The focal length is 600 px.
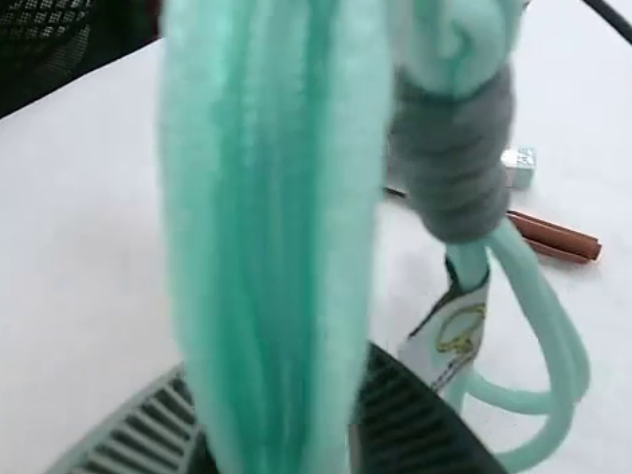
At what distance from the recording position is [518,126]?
0.343 metres

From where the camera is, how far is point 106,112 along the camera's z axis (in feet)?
1.264

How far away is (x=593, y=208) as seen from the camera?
0.987 ft

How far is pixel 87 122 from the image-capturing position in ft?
1.246

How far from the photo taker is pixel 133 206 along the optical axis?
0.331 meters

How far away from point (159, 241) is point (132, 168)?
6.2 centimetres

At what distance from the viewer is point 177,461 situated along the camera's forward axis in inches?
3.70

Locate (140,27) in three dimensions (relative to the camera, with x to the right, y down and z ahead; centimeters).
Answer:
(-20.0, -23.8, 68.0)

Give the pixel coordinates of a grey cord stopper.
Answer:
[455, 157]

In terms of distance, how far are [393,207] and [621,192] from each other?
0.110 m

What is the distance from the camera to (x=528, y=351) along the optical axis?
10.07 inches

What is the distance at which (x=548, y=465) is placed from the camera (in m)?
0.226

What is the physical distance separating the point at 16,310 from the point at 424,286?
19.8cm

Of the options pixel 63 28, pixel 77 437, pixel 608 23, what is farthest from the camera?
pixel 63 28

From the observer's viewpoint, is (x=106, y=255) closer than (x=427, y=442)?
No

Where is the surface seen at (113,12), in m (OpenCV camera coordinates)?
(-0.224, -0.248, 0.658)

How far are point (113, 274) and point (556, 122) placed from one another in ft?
0.825

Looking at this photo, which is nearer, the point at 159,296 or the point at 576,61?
the point at 159,296
